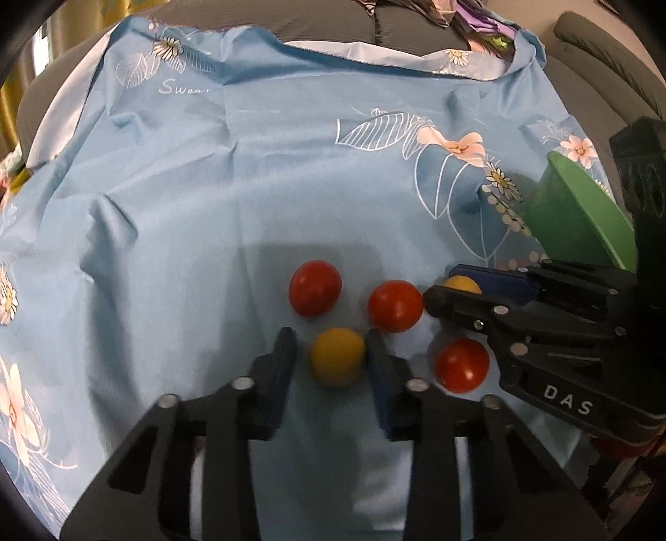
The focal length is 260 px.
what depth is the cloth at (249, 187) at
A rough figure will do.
approximately 17 cm
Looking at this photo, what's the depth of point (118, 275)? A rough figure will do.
approximately 12 cm
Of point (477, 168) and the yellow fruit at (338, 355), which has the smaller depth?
the yellow fruit at (338, 355)
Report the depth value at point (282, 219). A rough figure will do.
approximately 16 cm
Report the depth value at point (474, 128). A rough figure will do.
approximately 31 cm
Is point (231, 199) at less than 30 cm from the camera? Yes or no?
yes
